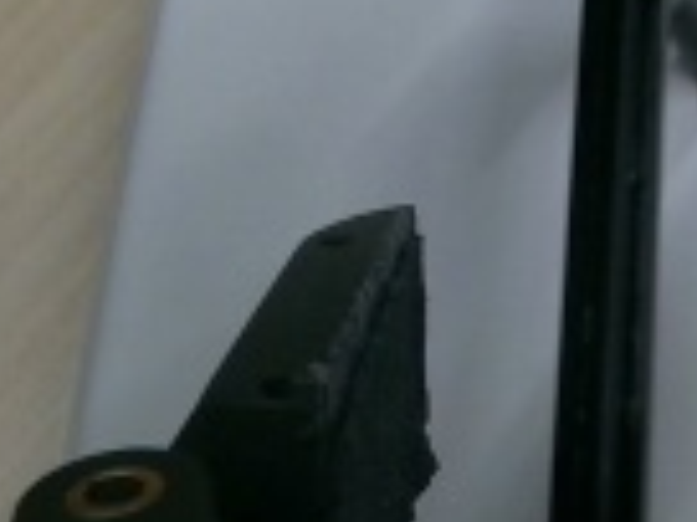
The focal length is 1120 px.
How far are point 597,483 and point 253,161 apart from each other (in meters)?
0.08

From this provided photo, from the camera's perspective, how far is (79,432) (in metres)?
0.16

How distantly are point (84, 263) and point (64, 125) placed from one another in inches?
1.00

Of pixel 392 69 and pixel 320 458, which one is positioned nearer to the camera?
pixel 320 458

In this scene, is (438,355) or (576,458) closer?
(576,458)

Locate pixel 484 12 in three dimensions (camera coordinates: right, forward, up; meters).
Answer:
(0.021, 0.165, 0.037)

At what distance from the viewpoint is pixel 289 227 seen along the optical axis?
0.16 metres

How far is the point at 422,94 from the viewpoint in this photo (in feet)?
0.54

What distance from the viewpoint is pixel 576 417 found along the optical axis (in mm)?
107

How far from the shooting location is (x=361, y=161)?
162 millimetres

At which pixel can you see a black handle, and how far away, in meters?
(617, 376), 0.107 meters

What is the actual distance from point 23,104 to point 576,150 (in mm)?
121

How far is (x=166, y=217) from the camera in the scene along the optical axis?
16.4 centimetres

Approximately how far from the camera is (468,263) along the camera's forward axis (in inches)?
6.14

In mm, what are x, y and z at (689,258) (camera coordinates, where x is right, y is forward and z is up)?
(48, 151, 0)

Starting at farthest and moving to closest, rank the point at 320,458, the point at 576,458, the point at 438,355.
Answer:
the point at 438,355
the point at 576,458
the point at 320,458

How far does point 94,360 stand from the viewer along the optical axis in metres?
0.16
